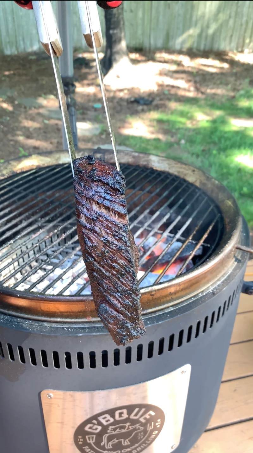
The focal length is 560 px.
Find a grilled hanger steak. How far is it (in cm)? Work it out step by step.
Pixel: (107, 248)
Edges: (90, 155), (126, 342)
Apparent span = √((126 - 90)² + (342 - 155)²) = 190 px
Actual span ≈ 22.0 cm
Distance = focal length · actual span / apparent span = 560 · 22.0 / 190 = 64.8 cm
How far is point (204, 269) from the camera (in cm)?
79.6
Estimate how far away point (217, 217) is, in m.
0.960
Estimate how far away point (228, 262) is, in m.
0.847
